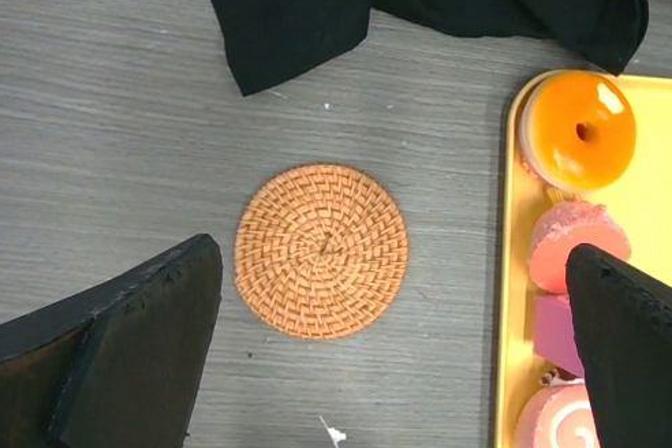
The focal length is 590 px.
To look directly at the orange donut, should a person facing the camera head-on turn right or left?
left
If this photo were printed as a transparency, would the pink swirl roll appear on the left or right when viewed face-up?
right
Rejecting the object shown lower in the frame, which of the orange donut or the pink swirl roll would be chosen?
the orange donut
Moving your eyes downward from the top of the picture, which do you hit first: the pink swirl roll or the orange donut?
the orange donut
